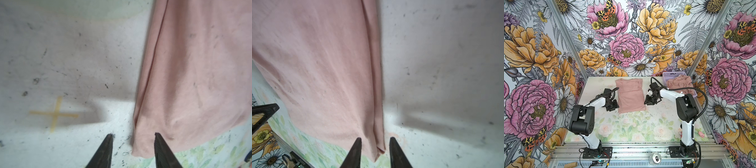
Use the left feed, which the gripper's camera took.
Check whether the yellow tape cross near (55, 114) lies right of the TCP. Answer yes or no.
No.
